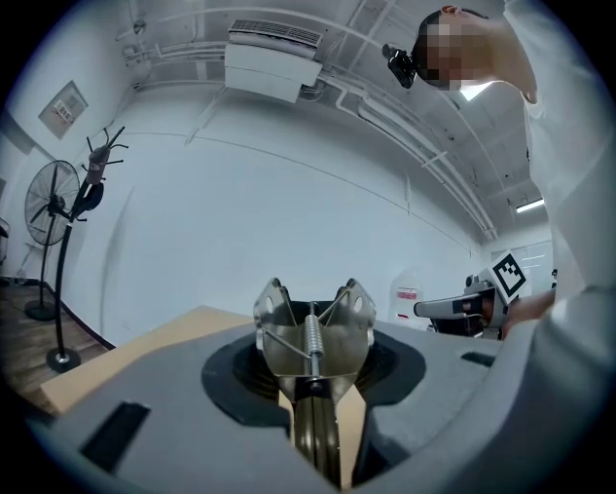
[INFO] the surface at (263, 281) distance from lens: 104.4 cm
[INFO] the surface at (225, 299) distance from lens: 94.1 cm
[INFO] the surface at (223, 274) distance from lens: 96.6 cm
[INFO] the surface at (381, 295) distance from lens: 135.3 cm
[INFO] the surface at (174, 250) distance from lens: 87.4 cm
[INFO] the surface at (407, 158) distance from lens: 200.9 cm
